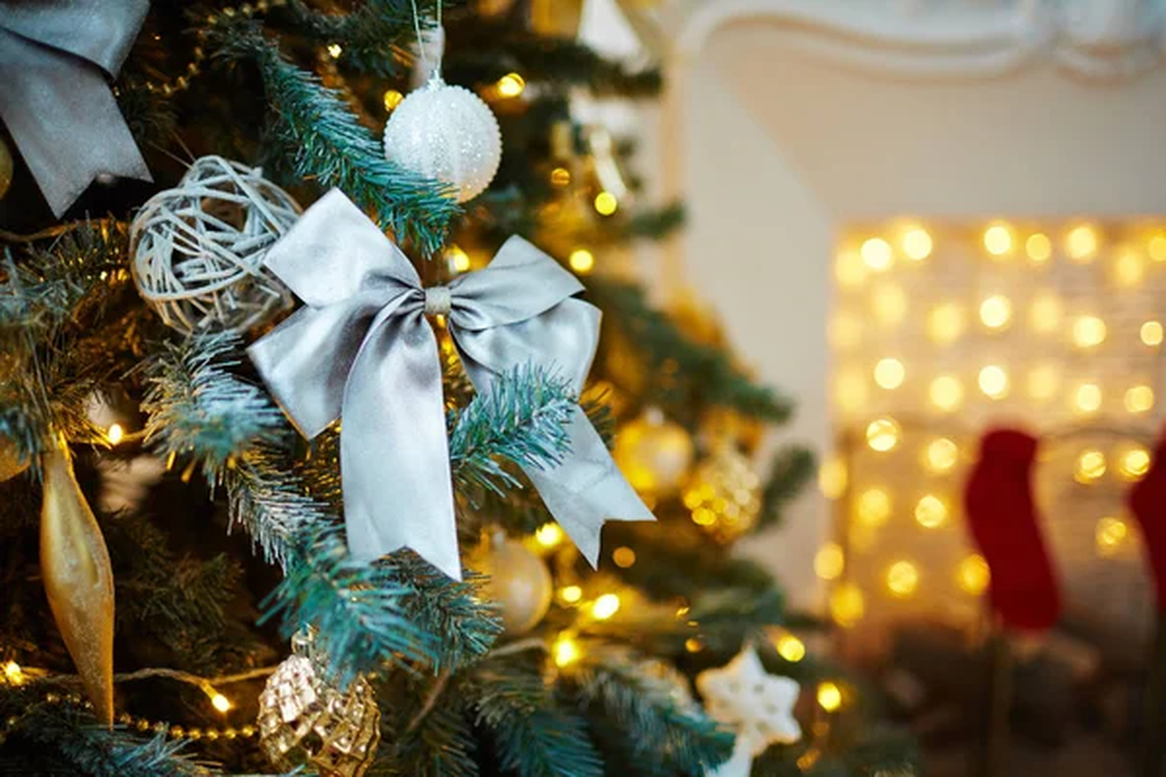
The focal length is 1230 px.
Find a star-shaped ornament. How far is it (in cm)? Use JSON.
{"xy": [751, 708], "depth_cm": 86.9}
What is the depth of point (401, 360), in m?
0.61
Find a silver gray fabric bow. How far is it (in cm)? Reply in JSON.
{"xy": [401, 377], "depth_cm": 60.5}
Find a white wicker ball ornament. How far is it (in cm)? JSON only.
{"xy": [212, 247], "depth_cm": 60.8}
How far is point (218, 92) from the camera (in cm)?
74.9
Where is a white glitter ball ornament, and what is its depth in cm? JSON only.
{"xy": [445, 136], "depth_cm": 64.8}
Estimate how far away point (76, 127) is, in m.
0.62
